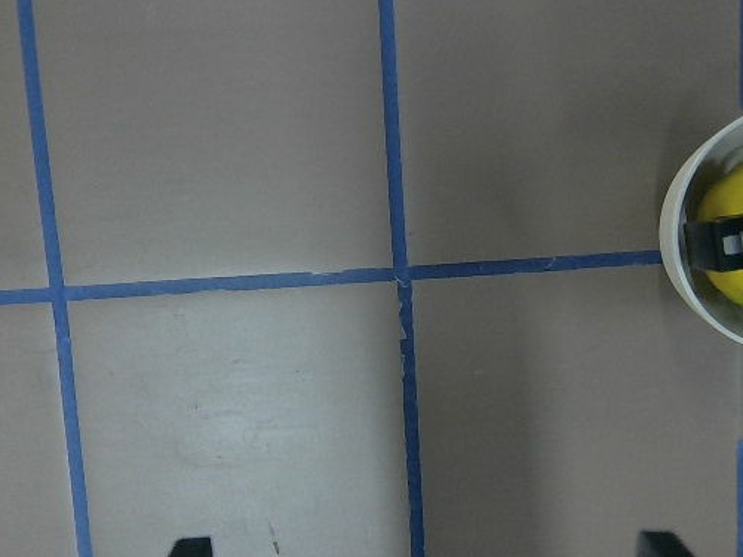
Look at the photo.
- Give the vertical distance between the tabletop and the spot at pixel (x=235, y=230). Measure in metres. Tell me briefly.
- Its height is 0.000 m.
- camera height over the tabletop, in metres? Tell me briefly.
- It's 0.481 m up.
